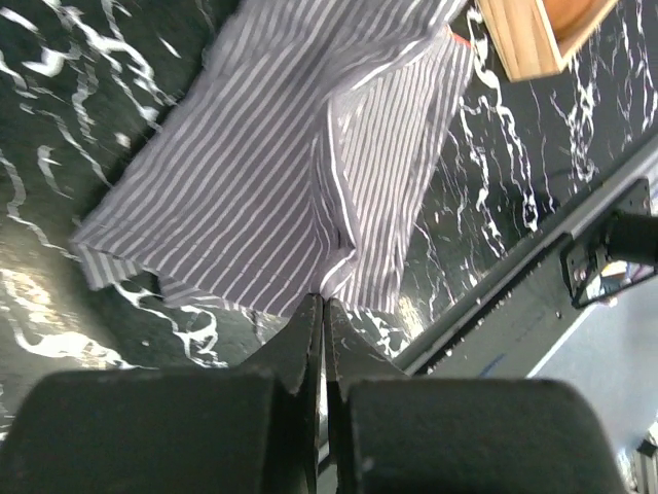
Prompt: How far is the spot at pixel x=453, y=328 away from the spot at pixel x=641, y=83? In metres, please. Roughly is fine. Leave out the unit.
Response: 0.41

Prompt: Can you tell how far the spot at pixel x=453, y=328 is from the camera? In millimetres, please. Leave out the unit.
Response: 403

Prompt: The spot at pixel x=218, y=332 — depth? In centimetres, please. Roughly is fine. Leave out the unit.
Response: 27

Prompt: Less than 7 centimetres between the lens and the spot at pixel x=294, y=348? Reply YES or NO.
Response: NO

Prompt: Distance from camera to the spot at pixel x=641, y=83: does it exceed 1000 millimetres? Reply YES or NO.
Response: NO

